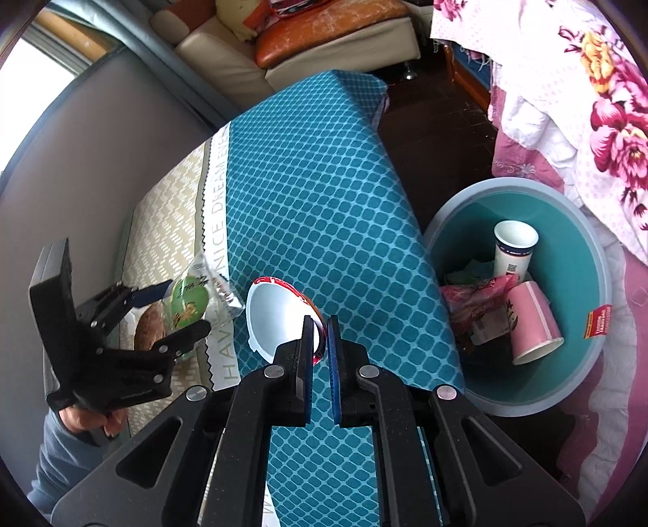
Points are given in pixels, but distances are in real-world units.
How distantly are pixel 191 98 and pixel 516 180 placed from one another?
42.94 inches

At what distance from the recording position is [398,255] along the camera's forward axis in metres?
0.178

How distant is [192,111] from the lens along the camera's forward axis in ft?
2.758

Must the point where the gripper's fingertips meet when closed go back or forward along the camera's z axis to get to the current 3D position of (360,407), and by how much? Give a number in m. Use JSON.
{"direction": "back", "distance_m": 0.064}

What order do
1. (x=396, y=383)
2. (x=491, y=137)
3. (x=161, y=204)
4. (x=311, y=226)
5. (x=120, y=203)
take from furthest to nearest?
(x=491, y=137) → (x=120, y=203) → (x=161, y=204) → (x=311, y=226) → (x=396, y=383)

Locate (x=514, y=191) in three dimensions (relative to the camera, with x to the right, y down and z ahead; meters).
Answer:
(0.213, -0.076, 0.202)

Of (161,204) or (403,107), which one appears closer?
(161,204)

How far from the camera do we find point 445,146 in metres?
0.727

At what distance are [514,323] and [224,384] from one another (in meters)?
0.326

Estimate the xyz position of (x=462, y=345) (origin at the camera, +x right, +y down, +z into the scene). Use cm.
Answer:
(19.6, 11.5, 28.8)

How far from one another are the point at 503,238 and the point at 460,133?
70.4 centimetres

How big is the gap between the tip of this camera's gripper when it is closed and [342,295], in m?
0.064

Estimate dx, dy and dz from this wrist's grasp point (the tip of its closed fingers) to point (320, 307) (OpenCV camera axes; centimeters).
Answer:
(-0.1, 0.0, 6.6)

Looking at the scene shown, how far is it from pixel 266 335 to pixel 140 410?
1.125 feet

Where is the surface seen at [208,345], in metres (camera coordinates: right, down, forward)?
(-0.117, 0.089, 0.234)

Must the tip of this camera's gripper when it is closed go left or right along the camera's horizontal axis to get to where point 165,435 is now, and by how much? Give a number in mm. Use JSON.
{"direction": "left", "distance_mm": 41}

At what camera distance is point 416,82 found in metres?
0.859

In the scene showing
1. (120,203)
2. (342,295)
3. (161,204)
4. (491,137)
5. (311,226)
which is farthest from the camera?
(491,137)

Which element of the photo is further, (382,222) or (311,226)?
(311,226)

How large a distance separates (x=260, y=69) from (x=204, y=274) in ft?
3.156

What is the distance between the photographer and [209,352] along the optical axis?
0.759 feet

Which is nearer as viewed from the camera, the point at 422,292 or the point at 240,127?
the point at 422,292

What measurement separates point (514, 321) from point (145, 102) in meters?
1.207

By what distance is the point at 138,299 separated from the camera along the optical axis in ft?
0.656

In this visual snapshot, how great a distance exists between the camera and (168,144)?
749 millimetres

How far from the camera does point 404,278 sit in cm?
17.2

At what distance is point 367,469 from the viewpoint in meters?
0.136
